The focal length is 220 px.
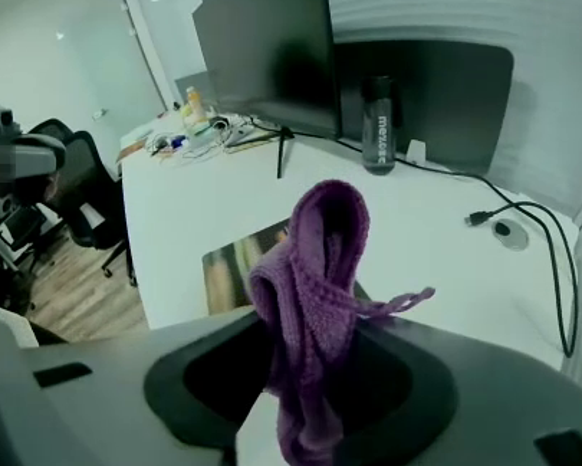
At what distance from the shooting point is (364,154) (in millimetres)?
423

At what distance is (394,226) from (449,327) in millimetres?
172

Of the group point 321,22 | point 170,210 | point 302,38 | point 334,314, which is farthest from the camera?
point 170,210

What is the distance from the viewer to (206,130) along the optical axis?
0.779 m

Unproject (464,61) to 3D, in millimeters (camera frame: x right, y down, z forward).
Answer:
(275, -265, 218)

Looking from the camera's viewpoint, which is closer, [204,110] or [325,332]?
[325,332]

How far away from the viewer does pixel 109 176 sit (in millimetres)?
1090

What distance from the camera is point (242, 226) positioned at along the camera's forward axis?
0.410m

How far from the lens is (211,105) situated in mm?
1052

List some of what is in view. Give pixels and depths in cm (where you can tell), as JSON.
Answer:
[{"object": "cloth", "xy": [313, 302], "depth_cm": 8.2}, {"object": "office chair", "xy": [75, 194]}]

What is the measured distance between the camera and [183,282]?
341 millimetres

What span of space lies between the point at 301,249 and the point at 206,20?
770 mm

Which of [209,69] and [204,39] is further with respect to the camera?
[209,69]

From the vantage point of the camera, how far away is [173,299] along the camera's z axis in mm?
322

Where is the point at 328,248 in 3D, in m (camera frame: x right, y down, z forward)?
(0.017, 0.007, 0.098)

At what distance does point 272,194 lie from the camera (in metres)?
0.461

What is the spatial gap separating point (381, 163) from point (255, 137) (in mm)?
454

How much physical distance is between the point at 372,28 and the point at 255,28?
0.831 feet
